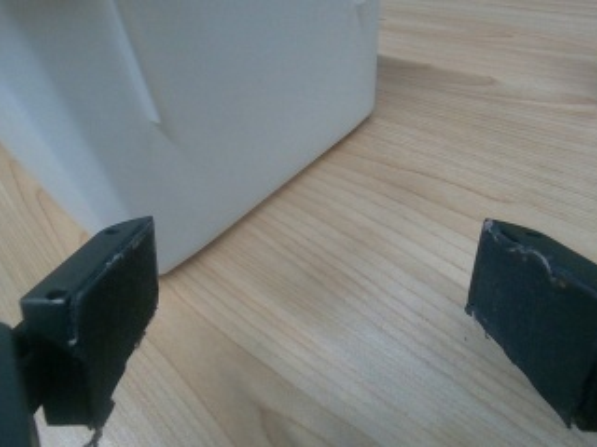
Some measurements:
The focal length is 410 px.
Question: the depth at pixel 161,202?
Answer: around 14.1 cm

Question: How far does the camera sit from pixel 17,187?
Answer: around 22.7 cm

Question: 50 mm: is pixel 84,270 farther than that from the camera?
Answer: yes

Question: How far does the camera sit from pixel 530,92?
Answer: around 23.2 cm

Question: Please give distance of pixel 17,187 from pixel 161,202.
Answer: around 14.6 cm

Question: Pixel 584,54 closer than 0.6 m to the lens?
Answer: yes

